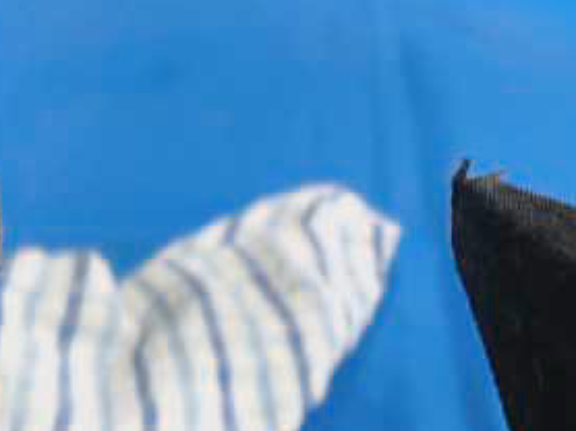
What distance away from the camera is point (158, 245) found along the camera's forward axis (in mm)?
521

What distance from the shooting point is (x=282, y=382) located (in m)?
0.441

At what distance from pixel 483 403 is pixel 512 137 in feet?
0.476

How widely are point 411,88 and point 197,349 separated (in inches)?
8.17

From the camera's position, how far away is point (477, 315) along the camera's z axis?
6.16 inches

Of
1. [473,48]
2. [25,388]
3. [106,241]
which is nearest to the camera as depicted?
[25,388]

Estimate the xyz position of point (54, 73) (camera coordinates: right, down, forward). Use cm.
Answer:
(-10.5, -6.4, 58.7)

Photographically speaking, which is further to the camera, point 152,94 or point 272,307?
point 152,94

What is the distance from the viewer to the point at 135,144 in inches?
22.02

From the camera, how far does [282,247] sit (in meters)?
0.499

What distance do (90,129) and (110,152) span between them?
0.017m

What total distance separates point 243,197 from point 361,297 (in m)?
0.074

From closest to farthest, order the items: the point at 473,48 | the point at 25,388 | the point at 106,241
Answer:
the point at 25,388 < the point at 106,241 < the point at 473,48

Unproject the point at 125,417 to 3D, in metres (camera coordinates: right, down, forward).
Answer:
(-0.051, 0.064, 0.419)

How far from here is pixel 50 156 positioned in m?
0.550

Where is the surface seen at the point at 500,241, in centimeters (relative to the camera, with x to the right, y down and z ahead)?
(2.3, 0.3, 14.5)

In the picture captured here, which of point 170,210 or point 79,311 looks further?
point 170,210

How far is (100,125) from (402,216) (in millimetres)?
136

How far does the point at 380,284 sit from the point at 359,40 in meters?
0.156

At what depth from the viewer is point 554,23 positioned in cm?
64.3

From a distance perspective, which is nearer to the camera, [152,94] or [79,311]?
[79,311]

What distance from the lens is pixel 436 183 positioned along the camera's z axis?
1.833 ft

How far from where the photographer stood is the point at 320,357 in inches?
17.94
